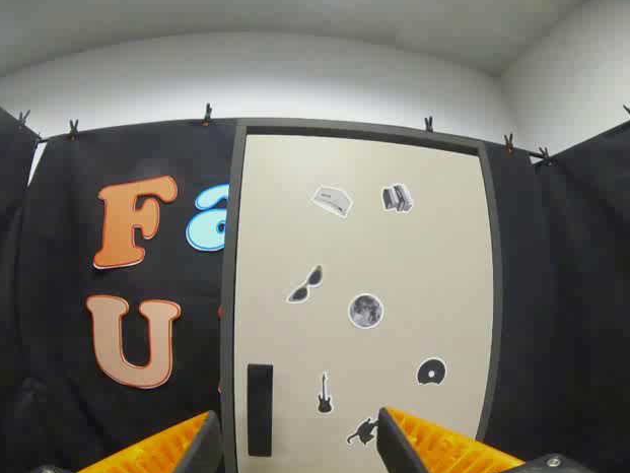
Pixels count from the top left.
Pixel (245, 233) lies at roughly 38 centimeters from the camera.
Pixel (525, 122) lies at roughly 159 centimeters from the camera.
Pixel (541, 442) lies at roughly 74 centimeters from the camera.
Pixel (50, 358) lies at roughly 69 centimeters from the camera.
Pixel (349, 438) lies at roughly 32 centimeters from the camera.
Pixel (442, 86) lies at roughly 163 centimeters from the camera.
